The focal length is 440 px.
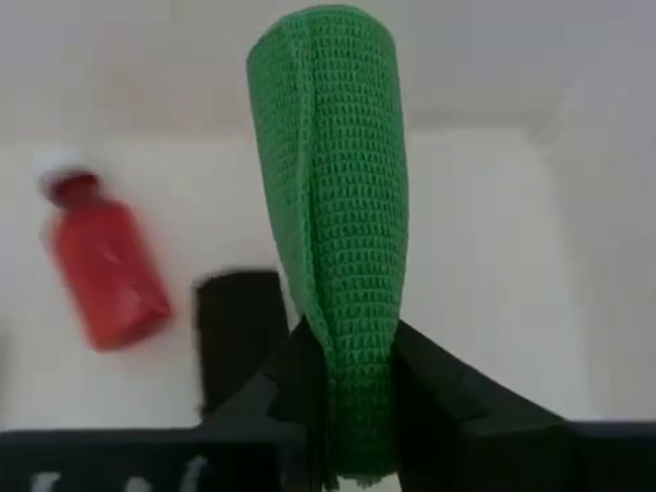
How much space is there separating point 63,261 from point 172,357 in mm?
78

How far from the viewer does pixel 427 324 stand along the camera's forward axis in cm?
24.4

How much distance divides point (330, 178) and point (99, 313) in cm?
18.1

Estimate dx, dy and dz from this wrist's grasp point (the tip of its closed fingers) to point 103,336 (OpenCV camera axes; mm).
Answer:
(-118, 26, 108)

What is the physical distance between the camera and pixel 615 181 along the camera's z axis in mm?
276

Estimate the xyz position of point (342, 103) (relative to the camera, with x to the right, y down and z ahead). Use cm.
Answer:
(0.3, -3.0, 9.5)

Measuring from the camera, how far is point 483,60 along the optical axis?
0.838 feet

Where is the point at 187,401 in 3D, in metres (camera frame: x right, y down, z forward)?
(-0.073, 0.080, 0.224)

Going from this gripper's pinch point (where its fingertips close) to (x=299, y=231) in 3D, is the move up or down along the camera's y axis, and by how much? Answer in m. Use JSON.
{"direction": "up", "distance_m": 0.023}

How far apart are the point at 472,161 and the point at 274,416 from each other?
0.815 feet

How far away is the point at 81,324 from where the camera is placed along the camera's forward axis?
0.234 meters

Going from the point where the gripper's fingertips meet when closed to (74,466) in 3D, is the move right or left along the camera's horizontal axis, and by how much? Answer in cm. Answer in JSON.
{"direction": "left", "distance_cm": 2.5}

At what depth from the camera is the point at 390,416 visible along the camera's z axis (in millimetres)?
85

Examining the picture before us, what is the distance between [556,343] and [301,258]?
20.6 cm

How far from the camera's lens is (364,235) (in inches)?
3.55

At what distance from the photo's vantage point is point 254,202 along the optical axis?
261mm

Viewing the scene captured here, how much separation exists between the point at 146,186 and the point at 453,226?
7.23 inches

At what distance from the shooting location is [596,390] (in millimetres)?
236

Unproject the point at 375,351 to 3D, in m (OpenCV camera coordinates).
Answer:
(0.009, 0.020, 0.086)

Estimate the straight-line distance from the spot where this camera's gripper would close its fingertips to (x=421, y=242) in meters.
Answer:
0.159

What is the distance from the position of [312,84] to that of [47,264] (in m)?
0.223

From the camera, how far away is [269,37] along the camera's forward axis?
0.099 m
